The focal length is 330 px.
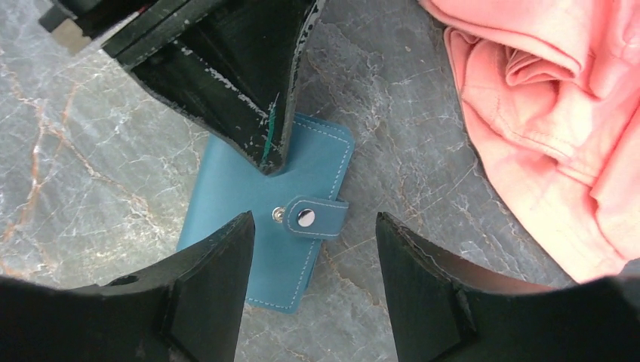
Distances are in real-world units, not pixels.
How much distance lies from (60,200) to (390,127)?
0.190 meters

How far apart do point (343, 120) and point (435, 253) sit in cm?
11.8

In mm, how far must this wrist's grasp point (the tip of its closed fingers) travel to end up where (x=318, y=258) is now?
63

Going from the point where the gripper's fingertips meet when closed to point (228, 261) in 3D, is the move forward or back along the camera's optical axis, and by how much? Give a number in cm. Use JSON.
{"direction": "back", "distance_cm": 4.5}

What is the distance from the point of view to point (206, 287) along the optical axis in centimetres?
8.5

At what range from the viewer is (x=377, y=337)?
0.220 m

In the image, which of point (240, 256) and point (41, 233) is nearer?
point (240, 256)

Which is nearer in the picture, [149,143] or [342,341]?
[149,143]

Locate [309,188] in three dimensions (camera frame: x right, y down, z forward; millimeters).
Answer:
(-5, 3, 176)

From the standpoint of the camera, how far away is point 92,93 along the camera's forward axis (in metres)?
0.170

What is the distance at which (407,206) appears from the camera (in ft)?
0.690

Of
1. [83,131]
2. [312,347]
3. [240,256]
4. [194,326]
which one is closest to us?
[194,326]

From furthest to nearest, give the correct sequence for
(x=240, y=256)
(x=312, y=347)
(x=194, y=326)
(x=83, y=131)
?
1. (x=312, y=347)
2. (x=83, y=131)
3. (x=240, y=256)
4. (x=194, y=326)

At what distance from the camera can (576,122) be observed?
0.184 m

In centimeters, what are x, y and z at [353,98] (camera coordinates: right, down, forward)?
(2.1, -5.0, 19.5)

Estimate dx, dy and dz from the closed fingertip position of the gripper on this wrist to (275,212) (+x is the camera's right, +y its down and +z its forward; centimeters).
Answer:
(-2.2, -0.1, 2.5)

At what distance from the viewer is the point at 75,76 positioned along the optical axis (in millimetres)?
168

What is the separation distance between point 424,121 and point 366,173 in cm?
4.9

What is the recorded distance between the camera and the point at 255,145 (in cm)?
14.9

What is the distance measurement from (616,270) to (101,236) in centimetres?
34.8

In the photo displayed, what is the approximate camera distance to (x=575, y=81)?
0.604 feet

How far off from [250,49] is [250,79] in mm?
12

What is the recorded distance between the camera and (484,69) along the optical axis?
0.195m

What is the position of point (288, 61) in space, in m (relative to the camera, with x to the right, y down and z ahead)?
(-0.011, -0.044, 0.118)

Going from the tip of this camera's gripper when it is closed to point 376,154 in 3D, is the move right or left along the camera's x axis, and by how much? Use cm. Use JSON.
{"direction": "right", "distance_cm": 3.7}

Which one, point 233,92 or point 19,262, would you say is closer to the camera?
point 233,92

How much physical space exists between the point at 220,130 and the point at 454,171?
151 millimetres
